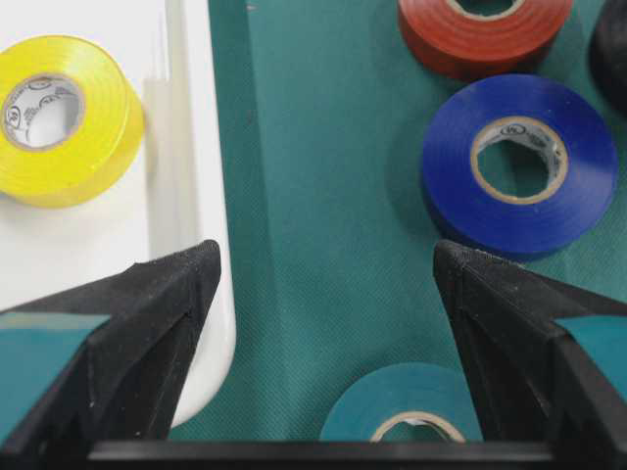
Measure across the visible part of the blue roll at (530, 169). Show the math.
Actual size ≈ 7.4 cm
Edges: (426, 135), (611, 196)
Size in the image = √((611 − 426)² + (196 − 135)²) = 195 px
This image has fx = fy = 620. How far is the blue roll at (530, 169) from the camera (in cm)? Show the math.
Distance from the camera = focal length × actual size ÷ size in the image = 620 × 7.4 ÷ 195 = 23.5 cm
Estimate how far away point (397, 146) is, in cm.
27.2
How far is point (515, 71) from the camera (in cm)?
27.1
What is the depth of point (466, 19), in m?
0.265
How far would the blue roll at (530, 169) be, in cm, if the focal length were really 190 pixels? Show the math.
Distance from the camera = focal length × actual size ÷ size in the image = 190 × 7.4 ÷ 195 = 7.2 cm
